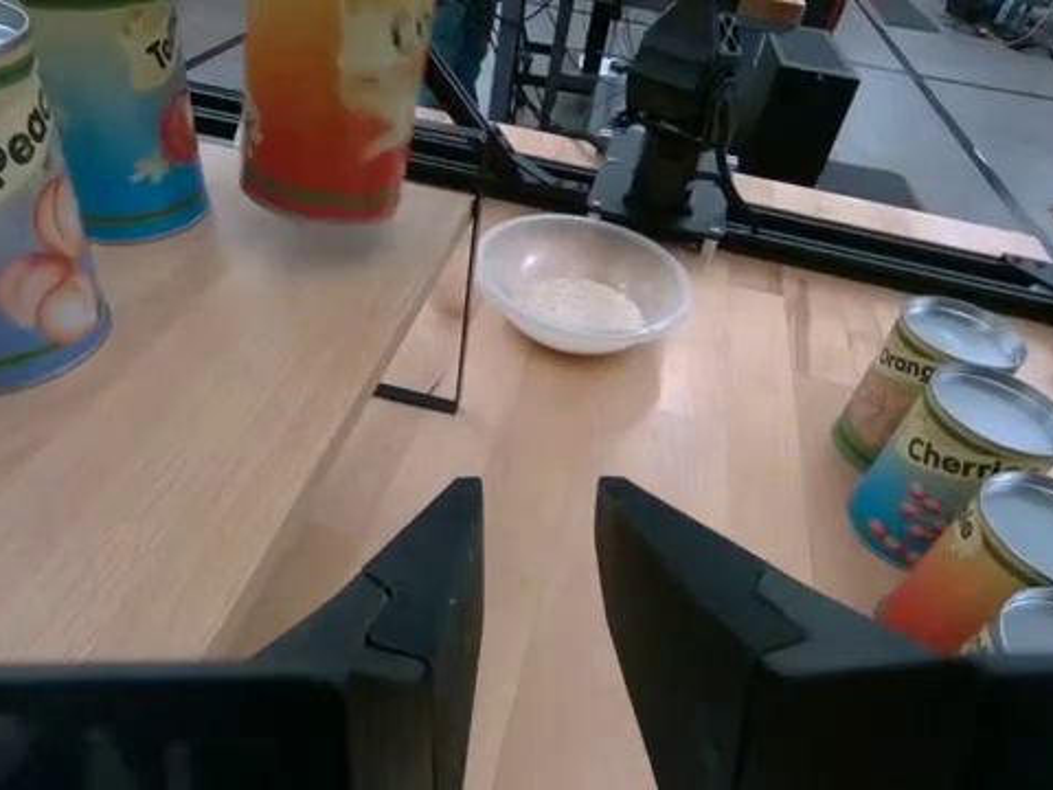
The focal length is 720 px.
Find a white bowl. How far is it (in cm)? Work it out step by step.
Position in the image: (545, 244)
Opposite edges: (478, 273), (692, 299)
Span in pixels = √((692 − 478)² + (299 − 273)²) = 216 px
Real span ≈ 15.2 cm
Depth = focal length × real span ÷ span in pixels = 720 × 15.2 ÷ 216 = 50.7 cm
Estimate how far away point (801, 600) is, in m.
0.07
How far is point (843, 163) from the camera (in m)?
3.35
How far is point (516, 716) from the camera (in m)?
0.31
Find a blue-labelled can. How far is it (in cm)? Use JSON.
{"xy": [106, 40], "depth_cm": 24.6}
